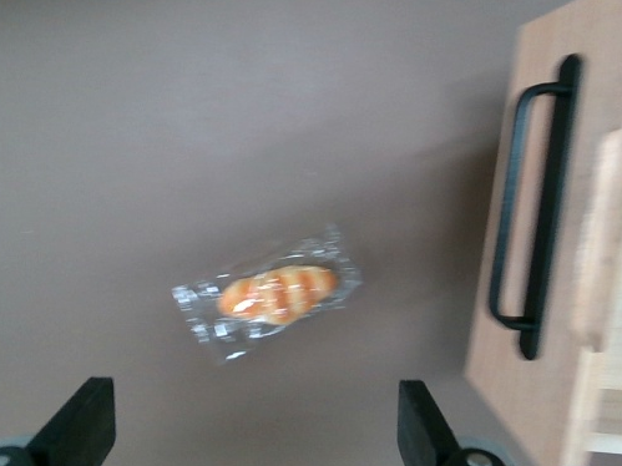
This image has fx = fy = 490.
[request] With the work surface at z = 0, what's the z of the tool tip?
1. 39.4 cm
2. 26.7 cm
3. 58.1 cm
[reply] 1.
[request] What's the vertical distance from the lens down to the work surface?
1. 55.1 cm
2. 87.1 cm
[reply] 1.
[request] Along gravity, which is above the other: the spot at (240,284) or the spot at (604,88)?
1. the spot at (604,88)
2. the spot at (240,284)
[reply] 1.
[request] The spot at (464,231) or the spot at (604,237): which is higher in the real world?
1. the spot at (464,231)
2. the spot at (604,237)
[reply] 2.
